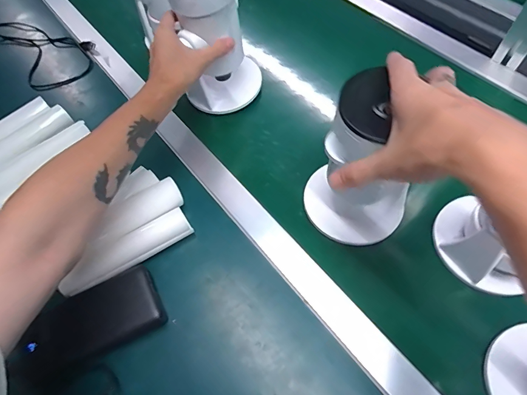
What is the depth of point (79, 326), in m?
0.38
